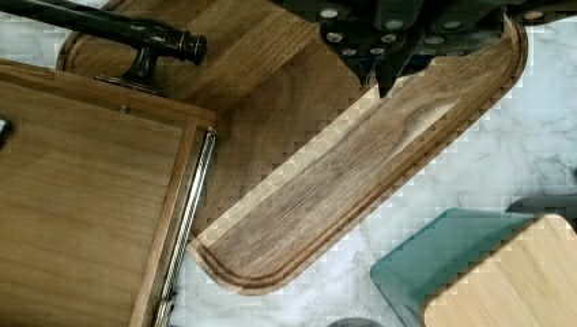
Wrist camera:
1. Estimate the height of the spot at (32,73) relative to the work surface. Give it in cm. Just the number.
9.5
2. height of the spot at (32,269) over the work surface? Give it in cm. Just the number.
2.2
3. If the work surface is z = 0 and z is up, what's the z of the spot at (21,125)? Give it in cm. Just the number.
2.4
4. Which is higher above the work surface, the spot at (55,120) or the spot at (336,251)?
spot at (55,120)
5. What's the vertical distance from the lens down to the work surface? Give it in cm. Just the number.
39.8
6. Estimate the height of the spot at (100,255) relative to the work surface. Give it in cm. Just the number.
2.0
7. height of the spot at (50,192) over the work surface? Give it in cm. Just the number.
2.2
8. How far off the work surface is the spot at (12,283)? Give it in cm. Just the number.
2.3
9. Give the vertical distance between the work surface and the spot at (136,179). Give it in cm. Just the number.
2.0
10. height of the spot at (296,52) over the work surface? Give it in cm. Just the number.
0.0
